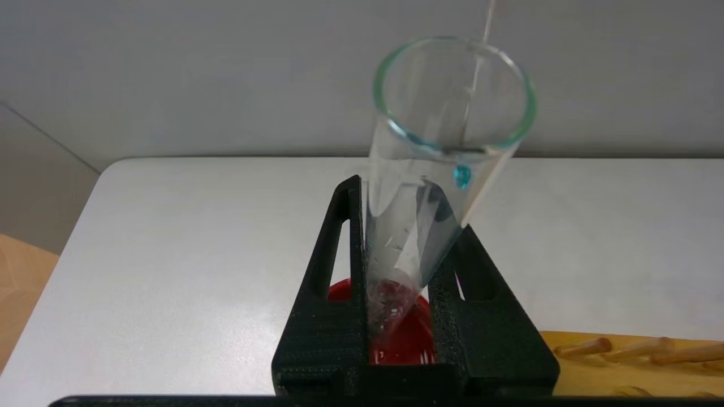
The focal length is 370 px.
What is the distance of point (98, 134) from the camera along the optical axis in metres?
0.37

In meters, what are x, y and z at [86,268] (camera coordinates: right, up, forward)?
(-0.259, -0.064, 0.344)

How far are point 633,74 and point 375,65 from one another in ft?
0.61

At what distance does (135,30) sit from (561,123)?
340 mm

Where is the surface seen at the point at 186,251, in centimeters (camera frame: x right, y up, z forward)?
(-16.1, -4.8, 34.1)

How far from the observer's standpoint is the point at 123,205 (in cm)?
37.5

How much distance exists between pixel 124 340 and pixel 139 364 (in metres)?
0.03

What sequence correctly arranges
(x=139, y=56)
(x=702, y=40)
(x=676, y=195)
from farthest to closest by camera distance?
(x=676, y=195) → (x=139, y=56) → (x=702, y=40)

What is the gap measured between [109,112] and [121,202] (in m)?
0.09

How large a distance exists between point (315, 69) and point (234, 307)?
20.7 centimetres

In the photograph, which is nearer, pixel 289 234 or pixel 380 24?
pixel 380 24

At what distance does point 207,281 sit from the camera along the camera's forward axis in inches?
12.73

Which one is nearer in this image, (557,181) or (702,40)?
(702,40)

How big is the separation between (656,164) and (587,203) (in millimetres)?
78

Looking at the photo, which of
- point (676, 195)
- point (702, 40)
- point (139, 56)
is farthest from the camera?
point (676, 195)

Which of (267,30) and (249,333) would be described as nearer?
(267,30)

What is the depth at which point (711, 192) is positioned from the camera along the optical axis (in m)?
0.30

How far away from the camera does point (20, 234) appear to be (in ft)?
2.21

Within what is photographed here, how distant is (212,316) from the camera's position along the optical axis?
1.008ft

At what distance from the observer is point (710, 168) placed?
31.6 cm

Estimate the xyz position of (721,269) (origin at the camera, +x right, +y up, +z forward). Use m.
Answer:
(0.276, -0.052, 0.276)

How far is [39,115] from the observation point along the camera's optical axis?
35.1 cm

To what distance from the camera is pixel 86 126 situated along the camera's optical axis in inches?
14.21
